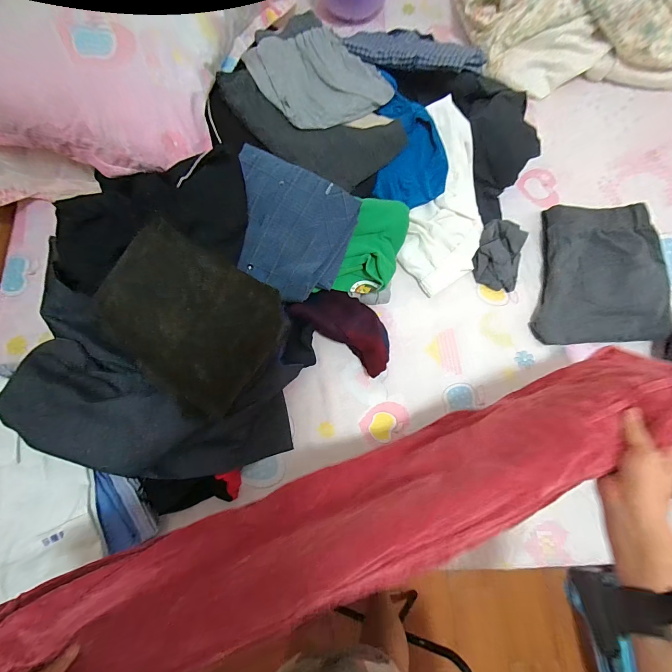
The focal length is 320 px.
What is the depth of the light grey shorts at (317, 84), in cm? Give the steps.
Edges: (270, 35), (357, 122)
Physical size ≈ 23.6 cm
Size in pixels = √((357 - 270)² + (122 - 35)²) = 123 px
Depth = focal length · physical size / size in pixels = 320 · 23.6 / 123 = 61.4 cm
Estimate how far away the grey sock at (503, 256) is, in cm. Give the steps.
Edges: (506, 220), (489, 289)
Physical size ≈ 15.3 cm
Size in pixels = √((506 - 489)² + (289 - 220)²) = 71 px
Depth = focal length · physical size / size in pixels = 320 · 15.3 / 71 = 69.0 cm
